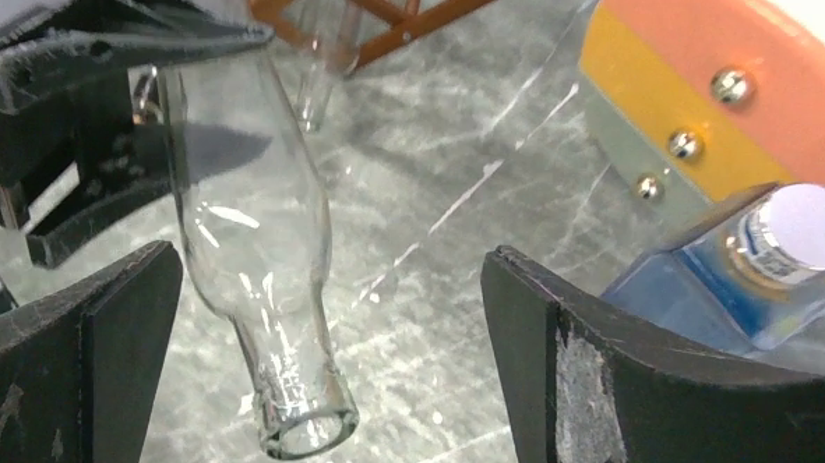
Sideways adjustment for the blue bottle at pixel <755, 271>? Answer in inches. Answer in JSON. Count right as positive.
=> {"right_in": 6.4}
Along the gripper's pointing direction, how far is the fingertip plane from the blue bottle at pixel <755, 271>? Answer in inches. Answer in JSON.
=> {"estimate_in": 1.6}
